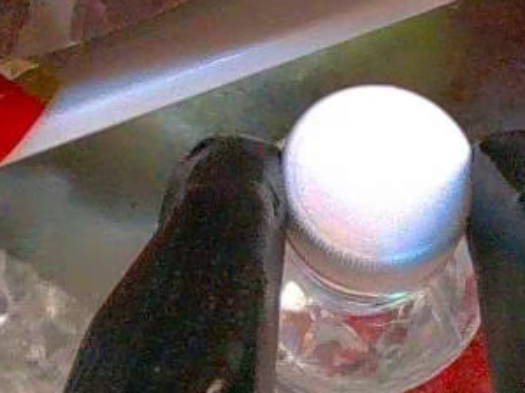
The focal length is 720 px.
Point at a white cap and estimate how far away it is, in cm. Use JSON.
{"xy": [376, 158], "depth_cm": 9.6}
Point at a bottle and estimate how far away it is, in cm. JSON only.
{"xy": [387, 348], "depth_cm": 13.0}
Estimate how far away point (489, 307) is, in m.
0.091
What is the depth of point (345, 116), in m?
0.100
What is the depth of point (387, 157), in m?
0.096
